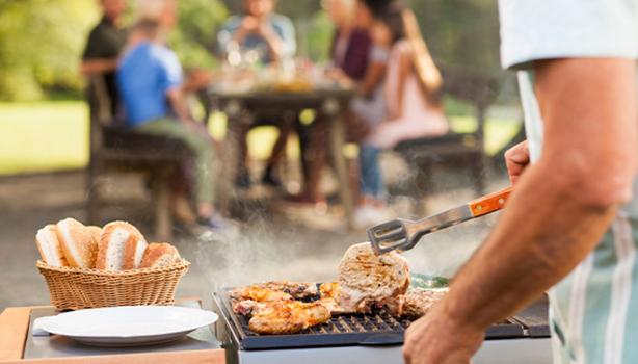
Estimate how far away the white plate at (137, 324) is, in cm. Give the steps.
Edge pixels: (34, 323), (214, 322)
True span ~ 35.5 cm
Span in the image = sqrt((214 - 34)**2 + (323 - 322)**2) = 180 px
Focal length ~ 1090 px
Depth = focal length * true span / span in the image = 1090 * 35.5 / 180 = 215.0 cm
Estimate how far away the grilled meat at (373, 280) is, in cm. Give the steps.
Edge pixels: (337, 276), (410, 276)
True span ~ 16.0 cm
Span in the image = 410 - 337 = 73 px
Depth = focal length * true span / span in the image = 1090 * 16.0 / 73 = 238.9 cm
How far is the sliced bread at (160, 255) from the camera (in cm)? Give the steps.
Edge pixels: (141, 259), (180, 258)
True span ~ 8.5 cm
Span in the image = sqrt((180 - 141)**2 + (259 - 258)**2) = 39 px
Depth = focal length * true span / span in the image = 1090 * 8.5 / 39 = 237.6 cm
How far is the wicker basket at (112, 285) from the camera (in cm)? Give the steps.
Edge pixels: (38, 269), (189, 268)
True span ~ 32.6 cm
Span in the image = sqrt((189 - 38)**2 + (269 - 268)**2) = 151 px
Depth = focal length * true span / span in the image = 1090 * 32.6 / 151 = 235.3 cm
